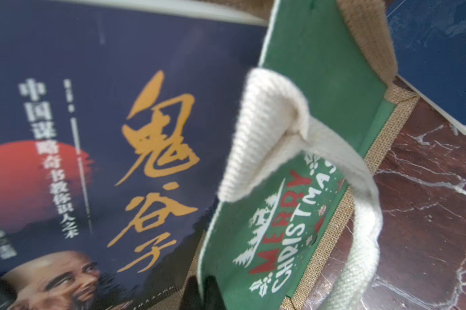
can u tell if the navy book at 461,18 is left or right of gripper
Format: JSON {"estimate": "right"}
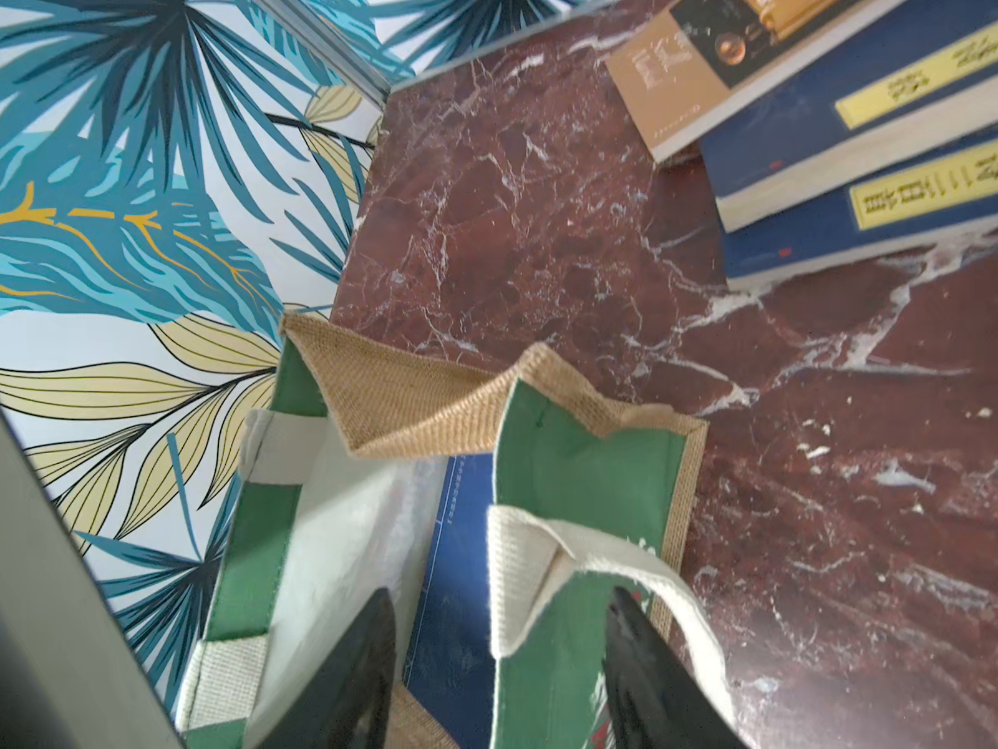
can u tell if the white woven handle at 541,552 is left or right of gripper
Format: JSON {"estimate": "right"}
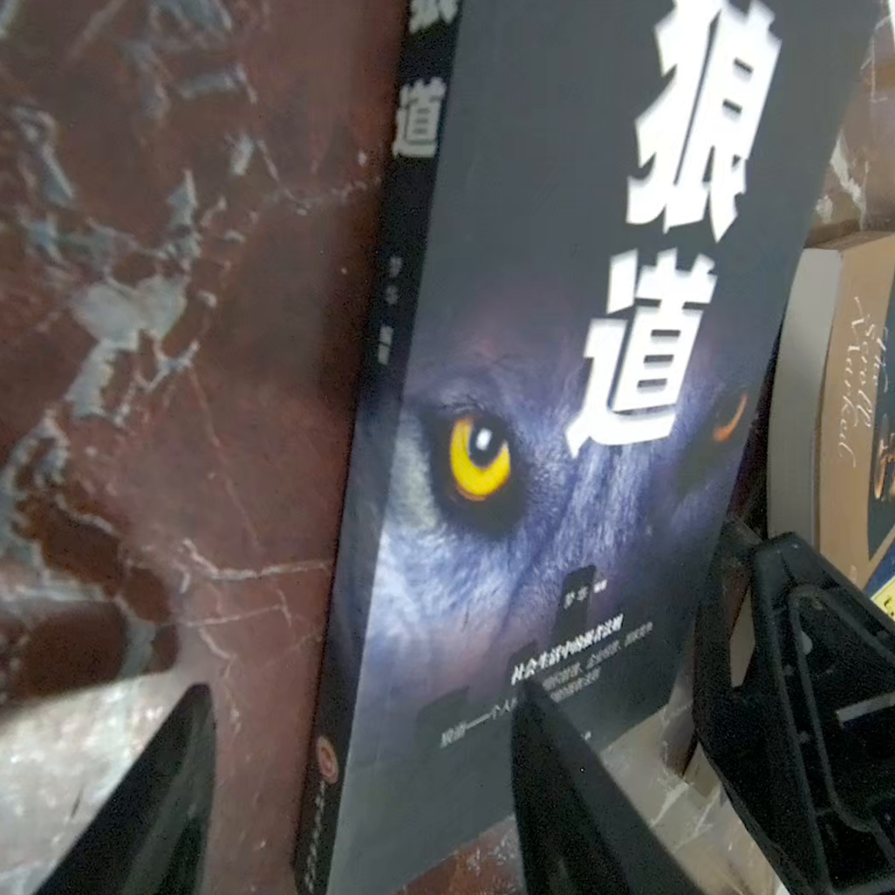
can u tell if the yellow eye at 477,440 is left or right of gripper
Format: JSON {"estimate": "right"}
